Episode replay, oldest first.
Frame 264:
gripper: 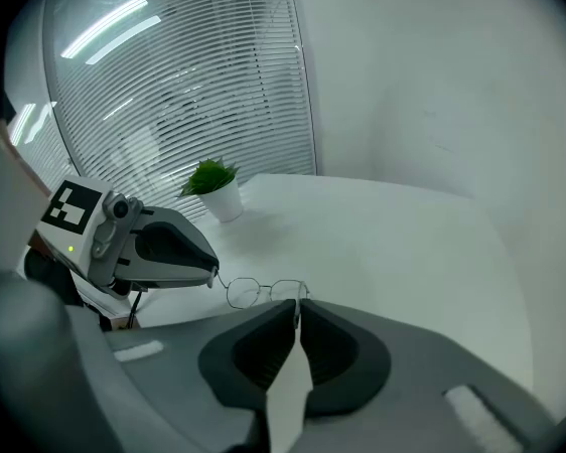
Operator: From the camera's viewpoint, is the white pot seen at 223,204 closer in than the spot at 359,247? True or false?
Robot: false
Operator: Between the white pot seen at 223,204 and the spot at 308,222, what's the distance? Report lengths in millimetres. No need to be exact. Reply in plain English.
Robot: distance from the white pot seen at 223,204 to the spot at 308,222 is roughly 212 millimetres
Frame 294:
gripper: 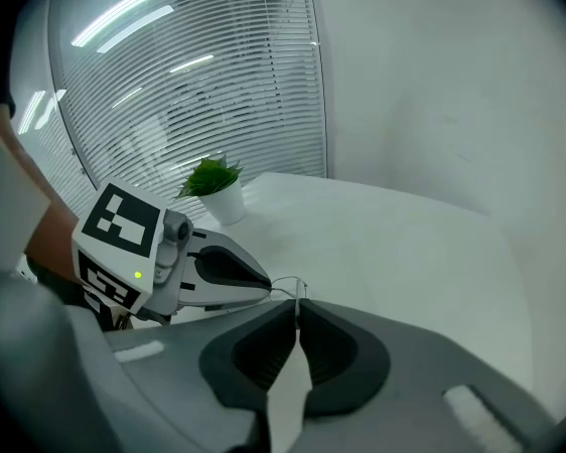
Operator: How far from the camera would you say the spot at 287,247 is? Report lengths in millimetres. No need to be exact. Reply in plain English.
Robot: In camera coordinates, the spot at 287,247 has a depth of 293 millimetres.
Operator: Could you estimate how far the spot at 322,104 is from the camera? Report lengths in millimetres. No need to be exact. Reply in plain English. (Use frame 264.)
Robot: From the lens, the spot at 322,104 is about 518 millimetres away.
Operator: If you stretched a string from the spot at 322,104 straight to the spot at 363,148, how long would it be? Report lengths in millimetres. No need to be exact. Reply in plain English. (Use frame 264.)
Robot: The estimated distance from the spot at 363,148 to the spot at 322,104 is 287 millimetres.
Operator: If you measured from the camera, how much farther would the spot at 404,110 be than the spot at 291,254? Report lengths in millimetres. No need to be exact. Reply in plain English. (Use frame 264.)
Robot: The spot at 404,110 is farther from the camera than the spot at 291,254 by 108 millimetres.
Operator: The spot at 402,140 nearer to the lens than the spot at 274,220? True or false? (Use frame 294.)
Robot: false
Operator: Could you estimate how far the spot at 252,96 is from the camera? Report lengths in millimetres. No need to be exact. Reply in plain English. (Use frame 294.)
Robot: The distance from the camera to the spot at 252,96 is 435 millimetres.
